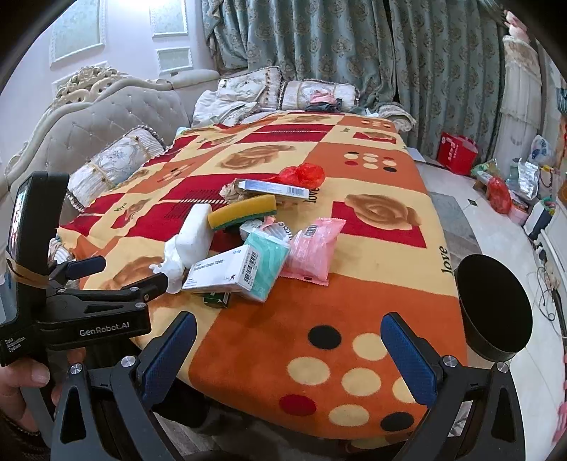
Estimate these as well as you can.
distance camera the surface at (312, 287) About 27 cm.
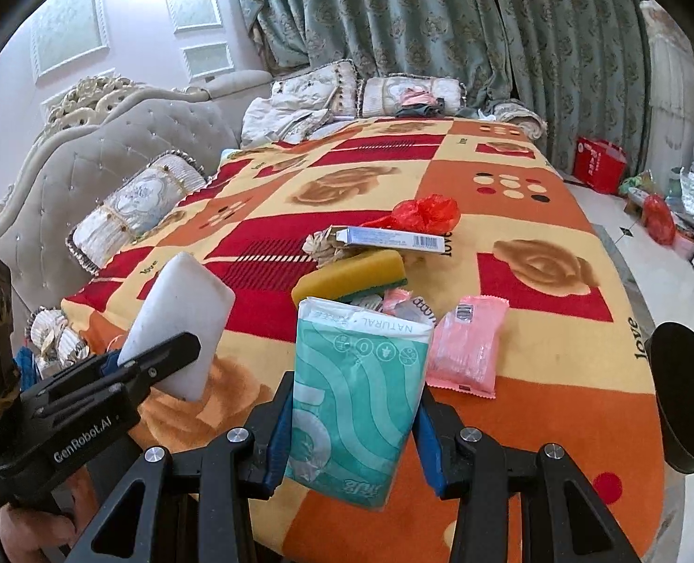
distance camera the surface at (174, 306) About 15 cm.
